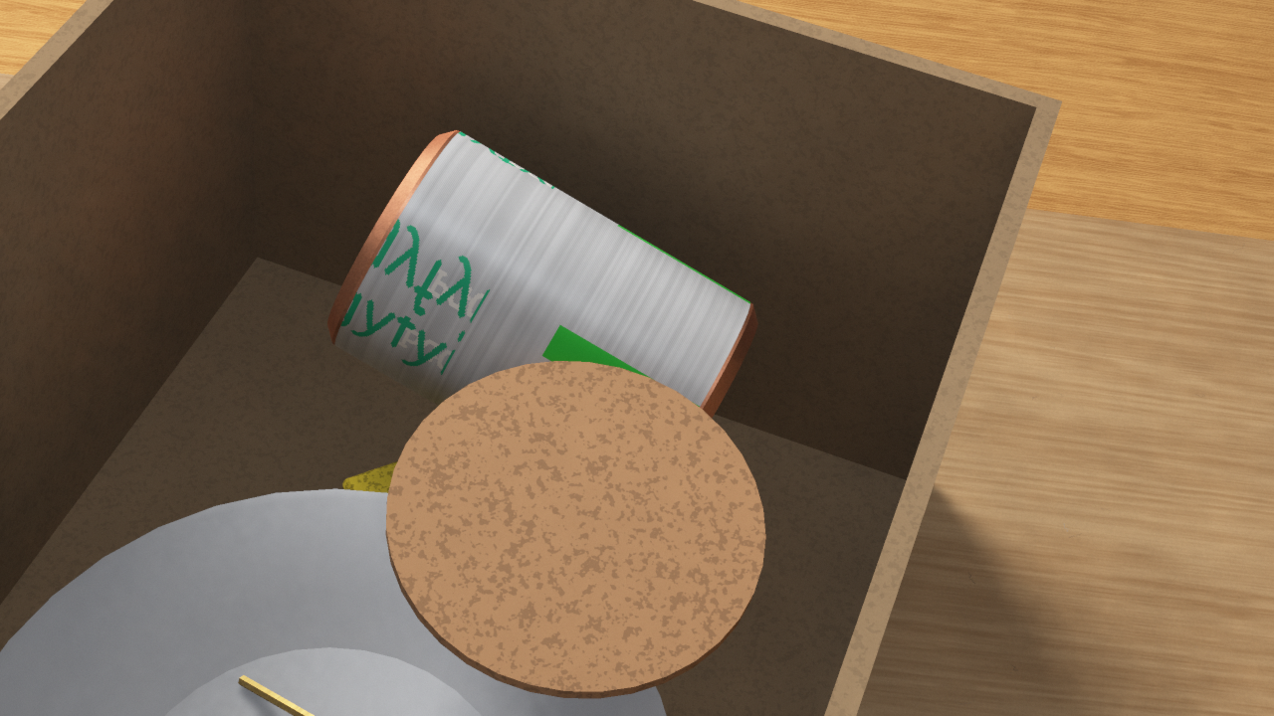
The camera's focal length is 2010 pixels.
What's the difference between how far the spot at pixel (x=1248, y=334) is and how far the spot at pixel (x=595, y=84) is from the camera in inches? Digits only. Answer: 5.7
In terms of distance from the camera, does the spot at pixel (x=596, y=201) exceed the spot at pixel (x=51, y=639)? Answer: yes
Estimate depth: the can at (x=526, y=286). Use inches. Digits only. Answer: 22.3
